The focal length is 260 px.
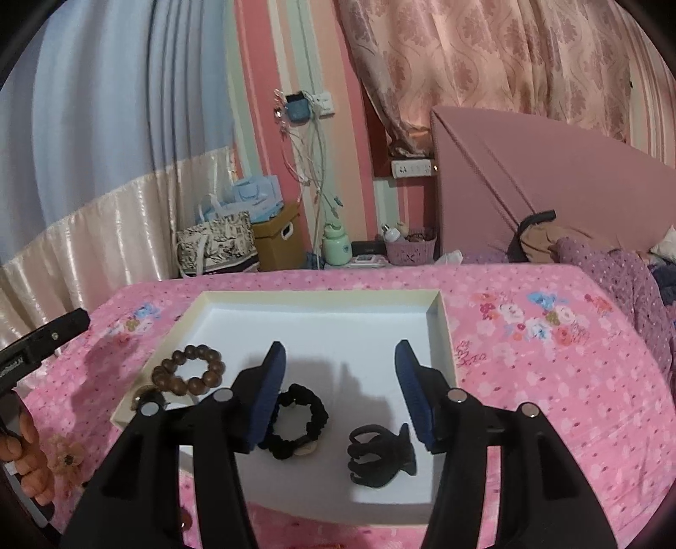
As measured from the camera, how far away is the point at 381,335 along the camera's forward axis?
0.922 feet

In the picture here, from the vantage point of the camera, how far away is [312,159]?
3.011ft

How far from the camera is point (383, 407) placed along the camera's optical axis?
0.21 meters

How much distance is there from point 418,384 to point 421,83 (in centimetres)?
95.8

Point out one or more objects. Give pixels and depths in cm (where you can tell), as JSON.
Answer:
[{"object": "green bottle", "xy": [336, 247], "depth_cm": 100.4}, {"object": "pink headboard", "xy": [549, 190], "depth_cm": 68.5}, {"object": "black scrunchie", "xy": [300, 420], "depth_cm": 20.6}, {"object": "box", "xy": [280, 243], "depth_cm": 89.2}, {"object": "white shallow tray", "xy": [440, 334], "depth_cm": 25.2}, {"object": "brown wooden bead bracelet", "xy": [189, 368]}]

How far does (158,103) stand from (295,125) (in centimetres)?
52.2

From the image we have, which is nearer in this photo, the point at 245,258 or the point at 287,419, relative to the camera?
the point at 287,419

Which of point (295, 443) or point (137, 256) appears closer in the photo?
point (295, 443)

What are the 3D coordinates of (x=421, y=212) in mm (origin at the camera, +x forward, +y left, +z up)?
(964, -320, 253)

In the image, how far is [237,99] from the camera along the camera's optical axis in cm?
80.7

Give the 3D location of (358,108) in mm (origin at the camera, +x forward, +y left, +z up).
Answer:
(785, -69, 596)

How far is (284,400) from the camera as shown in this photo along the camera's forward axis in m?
0.22

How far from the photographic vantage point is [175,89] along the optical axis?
508 millimetres

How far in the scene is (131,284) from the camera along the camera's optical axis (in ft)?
1.78

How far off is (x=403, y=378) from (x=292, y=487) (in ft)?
0.48

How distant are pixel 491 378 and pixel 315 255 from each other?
3.177 ft

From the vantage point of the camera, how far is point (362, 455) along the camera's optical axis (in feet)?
0.51

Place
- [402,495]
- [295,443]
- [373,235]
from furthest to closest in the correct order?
[373,235], [295,443], [402,495]
